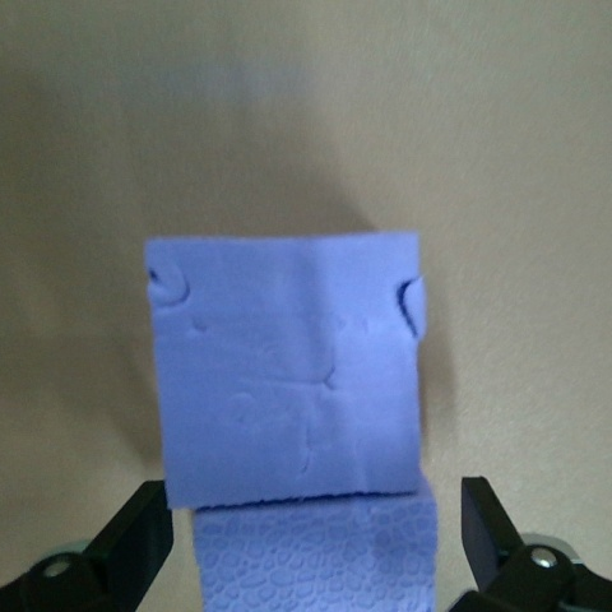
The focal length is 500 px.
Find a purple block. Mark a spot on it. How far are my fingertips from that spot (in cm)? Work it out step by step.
Where the fingertips would meet: at (317, 487), depth ~ 16.4 cm
Purple block: at (356, 551), depth ~ 11.7 cm
Forward = object depth - fingertip depth = 11.7 - 16.4 = -4.7 cm
Right of the fingertips ~ 1.2 cm
Down from the fingertips ~ -0.2 cm
Distance = sqrt(forward**2 + right**2 + down**2) = sqrt((-4.7)**2 + 1.2**2 + (-0.2)**2) = 4.9 cm
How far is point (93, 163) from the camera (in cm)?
16.2
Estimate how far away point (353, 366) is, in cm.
11.4
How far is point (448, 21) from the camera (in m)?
0.162
